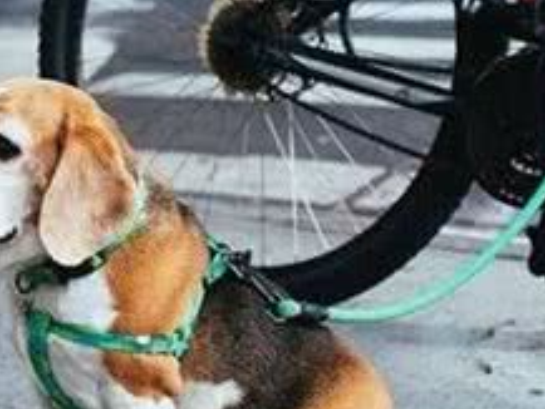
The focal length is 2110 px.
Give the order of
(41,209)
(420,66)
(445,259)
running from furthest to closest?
(445,259)
(420,66)
(41,209)

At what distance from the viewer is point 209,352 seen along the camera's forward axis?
3.53 meters

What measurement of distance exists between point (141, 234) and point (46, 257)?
0.17 m

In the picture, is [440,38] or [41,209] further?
[440,38]

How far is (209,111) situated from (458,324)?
1.00 metres

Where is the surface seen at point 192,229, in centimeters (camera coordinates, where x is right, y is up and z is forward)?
(-14, -4, 358)

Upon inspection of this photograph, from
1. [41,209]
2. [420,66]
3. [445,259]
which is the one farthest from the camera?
[445,259]

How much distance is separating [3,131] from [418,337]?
1.71 meters

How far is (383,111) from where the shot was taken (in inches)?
214

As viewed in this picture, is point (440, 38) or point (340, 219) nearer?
point (440, 38)

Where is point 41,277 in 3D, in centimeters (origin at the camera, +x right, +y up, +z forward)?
(-37, -12, 339)

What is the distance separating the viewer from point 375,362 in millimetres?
4568

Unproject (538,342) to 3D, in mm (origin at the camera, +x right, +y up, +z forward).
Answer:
(591, -307, 4687)

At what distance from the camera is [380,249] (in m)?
4.51

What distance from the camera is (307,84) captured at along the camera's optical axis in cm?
452

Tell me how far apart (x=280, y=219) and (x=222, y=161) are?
0.83 feet

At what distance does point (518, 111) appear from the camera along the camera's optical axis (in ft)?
13.7

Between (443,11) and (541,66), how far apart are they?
20.2 inches

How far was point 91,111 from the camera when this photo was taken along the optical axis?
3390mm

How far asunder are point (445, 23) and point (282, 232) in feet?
3.81

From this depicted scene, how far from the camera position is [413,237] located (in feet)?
14.7

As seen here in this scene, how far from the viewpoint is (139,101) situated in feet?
18.8

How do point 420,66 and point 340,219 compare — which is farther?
point 340,219
